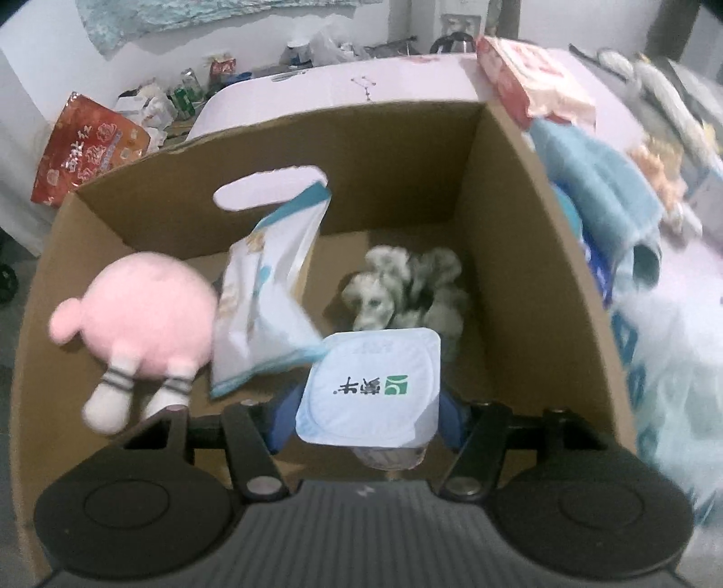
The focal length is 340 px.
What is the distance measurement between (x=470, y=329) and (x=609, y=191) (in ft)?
0.549

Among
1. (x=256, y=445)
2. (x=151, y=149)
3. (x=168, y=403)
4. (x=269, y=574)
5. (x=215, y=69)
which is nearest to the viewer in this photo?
(x=269, y=574)

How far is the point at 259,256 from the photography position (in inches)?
7.37

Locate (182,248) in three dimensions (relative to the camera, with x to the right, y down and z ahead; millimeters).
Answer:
(-147, -49, 242)

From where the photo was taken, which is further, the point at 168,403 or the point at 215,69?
the point at 215,69

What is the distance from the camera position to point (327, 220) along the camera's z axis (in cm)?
24.0

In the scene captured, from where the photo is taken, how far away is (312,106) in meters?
0.348

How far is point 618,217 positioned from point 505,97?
21.8 centimetres

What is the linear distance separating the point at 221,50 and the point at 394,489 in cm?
172.7

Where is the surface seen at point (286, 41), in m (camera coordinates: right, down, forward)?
(-0.360, -1.221, 1.156)

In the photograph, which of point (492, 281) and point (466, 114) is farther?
point (492, 281)

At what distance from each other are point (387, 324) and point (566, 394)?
11.1cm

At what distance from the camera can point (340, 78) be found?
37.4 cm

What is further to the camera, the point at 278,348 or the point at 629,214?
the point at 629,214

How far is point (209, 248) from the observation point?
0.250 meters

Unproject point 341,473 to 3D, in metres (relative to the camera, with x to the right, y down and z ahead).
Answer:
(-0.014, 0.095, 0.180)

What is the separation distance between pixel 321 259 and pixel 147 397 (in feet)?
0.551

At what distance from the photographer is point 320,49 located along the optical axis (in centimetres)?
112.5

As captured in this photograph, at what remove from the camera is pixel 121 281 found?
0.526 ft

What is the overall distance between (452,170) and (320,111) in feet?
0.307

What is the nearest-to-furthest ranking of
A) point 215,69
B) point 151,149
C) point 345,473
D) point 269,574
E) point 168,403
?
point 269,574, point 168,403, point 345,473, point 151,149, point 215,69

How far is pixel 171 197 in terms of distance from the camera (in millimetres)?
193

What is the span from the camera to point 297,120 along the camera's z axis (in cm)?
16.4
